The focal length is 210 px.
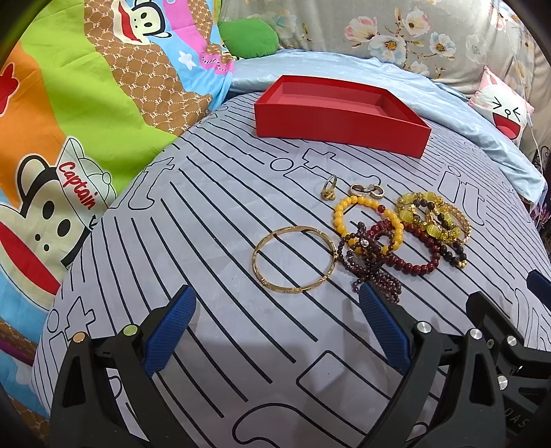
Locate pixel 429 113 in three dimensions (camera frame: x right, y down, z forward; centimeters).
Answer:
(37.3, -26.8, 36.0)

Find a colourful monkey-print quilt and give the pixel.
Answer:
(69, 121)

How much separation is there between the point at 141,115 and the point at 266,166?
0.269 m

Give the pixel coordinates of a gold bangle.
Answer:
[294,258]

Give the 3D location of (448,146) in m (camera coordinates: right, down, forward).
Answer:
(0.335, -0.149, 0.287)

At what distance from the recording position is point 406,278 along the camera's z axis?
136mm

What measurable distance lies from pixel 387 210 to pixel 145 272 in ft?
0.694

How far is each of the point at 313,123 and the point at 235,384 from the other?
27.5 cm

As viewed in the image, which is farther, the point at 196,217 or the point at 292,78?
the point at 292,78

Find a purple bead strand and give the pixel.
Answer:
(375, 272)

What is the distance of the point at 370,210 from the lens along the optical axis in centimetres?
18.3

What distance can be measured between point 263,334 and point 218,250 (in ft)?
0.237

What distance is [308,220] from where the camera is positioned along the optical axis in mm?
176

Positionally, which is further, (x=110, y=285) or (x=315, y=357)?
(x=110, y=285)

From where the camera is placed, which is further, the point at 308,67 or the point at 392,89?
the point at 308,67

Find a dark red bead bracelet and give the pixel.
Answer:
[418,252]

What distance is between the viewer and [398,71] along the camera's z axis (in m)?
0.731

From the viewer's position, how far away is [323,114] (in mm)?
232

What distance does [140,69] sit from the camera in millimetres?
261

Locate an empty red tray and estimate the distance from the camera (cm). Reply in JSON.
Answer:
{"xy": [341, 129], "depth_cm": 24.4}

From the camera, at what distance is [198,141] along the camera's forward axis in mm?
273

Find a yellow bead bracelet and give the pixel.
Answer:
[367,221]

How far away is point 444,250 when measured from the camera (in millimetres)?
143
